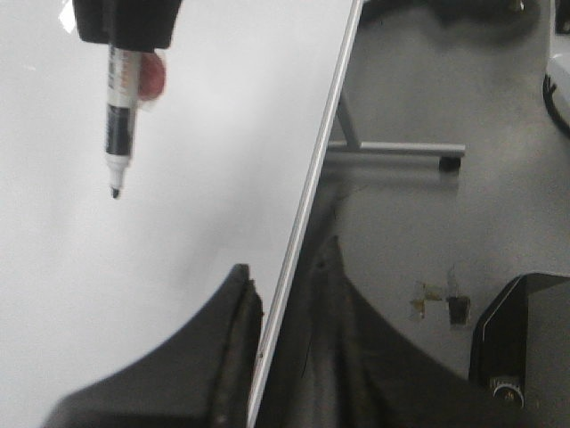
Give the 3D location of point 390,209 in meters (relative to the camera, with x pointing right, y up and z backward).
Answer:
(0.308, -0.046, -1.283)

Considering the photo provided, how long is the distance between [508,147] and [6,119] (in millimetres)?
1253

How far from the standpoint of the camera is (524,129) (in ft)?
4.152

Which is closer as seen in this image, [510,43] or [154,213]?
[154,213]

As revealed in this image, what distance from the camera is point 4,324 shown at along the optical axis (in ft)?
1.050

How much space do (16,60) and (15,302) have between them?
185 mm

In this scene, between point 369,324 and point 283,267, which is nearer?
point 369,324

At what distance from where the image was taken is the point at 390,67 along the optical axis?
5.062ft

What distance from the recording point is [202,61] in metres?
0.431

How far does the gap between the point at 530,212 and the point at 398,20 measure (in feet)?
2.868

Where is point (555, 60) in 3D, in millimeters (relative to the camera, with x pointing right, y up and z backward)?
(244, 121, -399)

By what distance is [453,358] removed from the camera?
1.041 m

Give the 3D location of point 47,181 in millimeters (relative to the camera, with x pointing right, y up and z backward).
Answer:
(-187, 10, -347)

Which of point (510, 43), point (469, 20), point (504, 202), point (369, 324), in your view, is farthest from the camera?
point (469, 20)

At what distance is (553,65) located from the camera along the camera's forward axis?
1.327ft

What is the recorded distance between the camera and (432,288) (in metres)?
1.137

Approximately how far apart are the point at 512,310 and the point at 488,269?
0.236 meters

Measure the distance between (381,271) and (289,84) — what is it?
2.718 feet

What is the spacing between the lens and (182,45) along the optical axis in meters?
0.420

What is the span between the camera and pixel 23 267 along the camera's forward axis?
1.088 feet

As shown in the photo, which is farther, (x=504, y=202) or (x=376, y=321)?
(x=504, y=202)

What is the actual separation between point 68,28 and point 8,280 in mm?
205

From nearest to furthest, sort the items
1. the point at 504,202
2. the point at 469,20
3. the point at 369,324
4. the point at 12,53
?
the point at 369,324 → the point at 12,53 → the point at 504,202 → the point at 469,20
